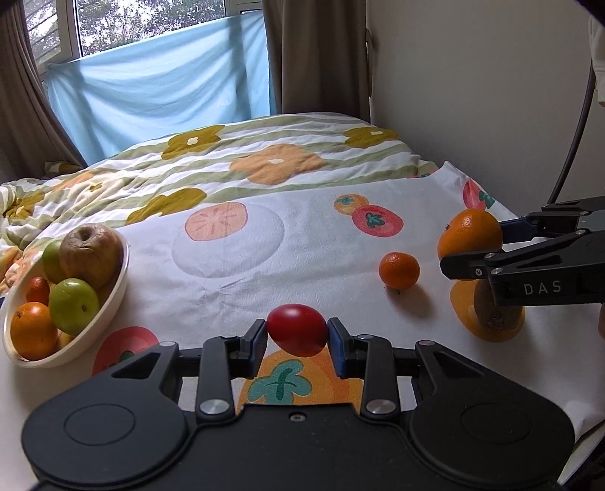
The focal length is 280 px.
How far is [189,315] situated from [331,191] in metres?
0.24

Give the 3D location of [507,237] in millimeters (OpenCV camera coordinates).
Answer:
(178, -21, 191)

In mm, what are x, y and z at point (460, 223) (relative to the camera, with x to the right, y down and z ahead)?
(121, -29, 184)

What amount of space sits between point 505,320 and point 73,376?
38.2cm

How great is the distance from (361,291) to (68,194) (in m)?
1.17

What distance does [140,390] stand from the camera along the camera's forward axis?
60 millimetres

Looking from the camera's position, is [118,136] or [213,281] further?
[118,136]

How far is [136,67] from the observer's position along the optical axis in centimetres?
105.2

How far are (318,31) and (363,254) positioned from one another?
1360mm

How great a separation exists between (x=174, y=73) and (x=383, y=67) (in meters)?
1.07

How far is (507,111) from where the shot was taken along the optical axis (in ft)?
1.84

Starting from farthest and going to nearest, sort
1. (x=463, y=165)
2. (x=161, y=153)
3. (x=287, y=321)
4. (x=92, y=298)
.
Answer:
(x=161, y=153)
(x=463, y=165)
(x=92, y=298)
(x=287, y=321)

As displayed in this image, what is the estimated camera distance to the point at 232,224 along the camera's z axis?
33.0cm

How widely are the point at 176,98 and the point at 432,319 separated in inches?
62.97

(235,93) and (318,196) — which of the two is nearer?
(318,196)

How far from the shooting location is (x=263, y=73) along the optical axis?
1.30m

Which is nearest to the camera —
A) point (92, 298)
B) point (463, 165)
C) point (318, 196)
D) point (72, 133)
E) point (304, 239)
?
point (92, 298)

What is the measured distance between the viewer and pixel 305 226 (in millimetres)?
318

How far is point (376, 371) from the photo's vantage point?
79mm

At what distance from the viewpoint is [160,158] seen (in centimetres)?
100.6

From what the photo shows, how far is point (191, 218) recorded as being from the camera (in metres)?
0.35

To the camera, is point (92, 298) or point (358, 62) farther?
point (358, 62)

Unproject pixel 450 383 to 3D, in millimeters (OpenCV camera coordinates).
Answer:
(42, 33, 64)
